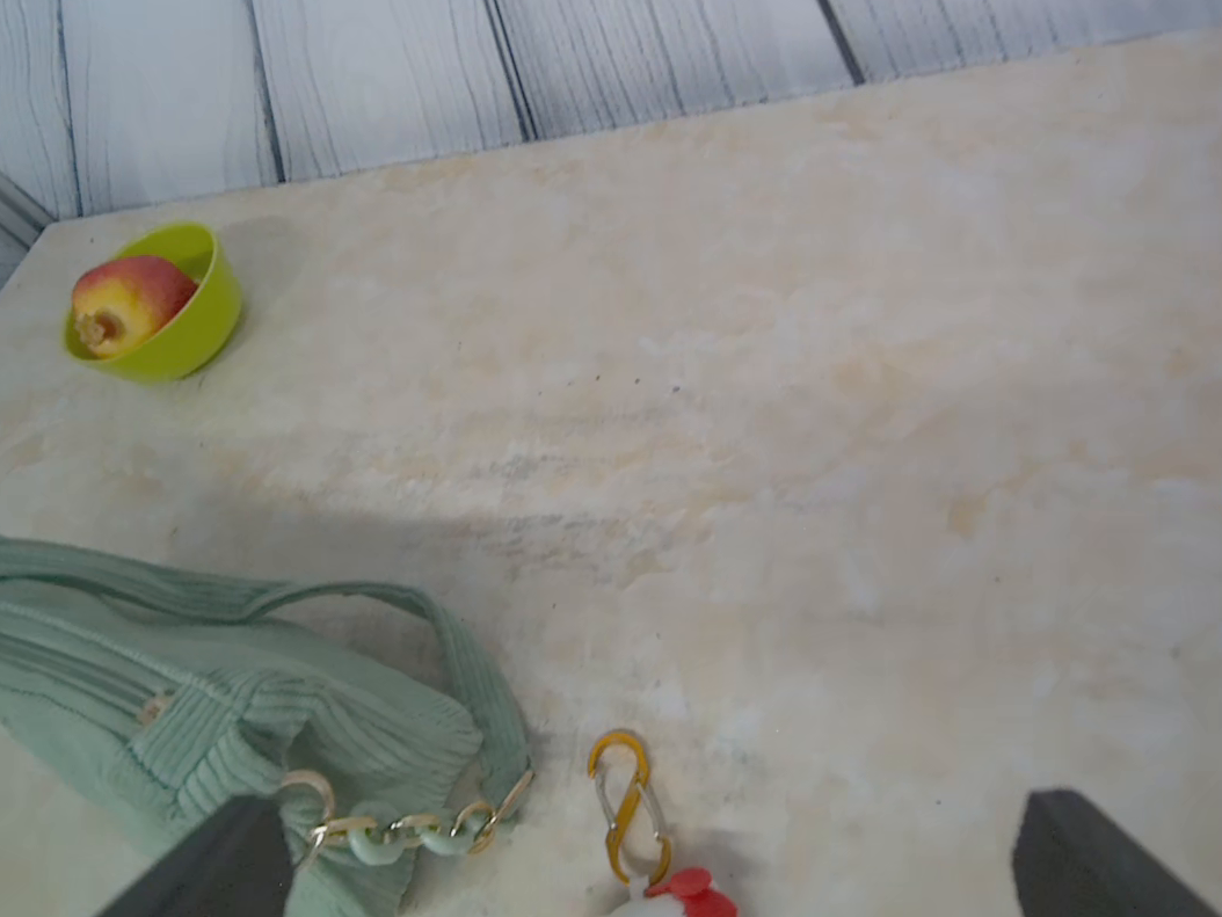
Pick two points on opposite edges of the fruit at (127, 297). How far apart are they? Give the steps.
Physical span ≈ 4.6 cm
Edges: (104, 263), (152, 334)
Apparent span = sqrt((152 - 104)^2 + (334 - 263)^2) = 86 px
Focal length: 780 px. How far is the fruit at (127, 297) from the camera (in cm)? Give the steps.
Depth = focal length * physical span / apparent span = 780 * 4.6 / 86 = 41.7 cm
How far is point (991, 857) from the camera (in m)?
0.253
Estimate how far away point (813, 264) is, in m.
0.406
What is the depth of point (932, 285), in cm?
37.9
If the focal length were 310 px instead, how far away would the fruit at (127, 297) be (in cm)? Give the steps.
Depth = focal length * physical span / apparent span = 310 * 4.6 / 86 = 16.6 cm
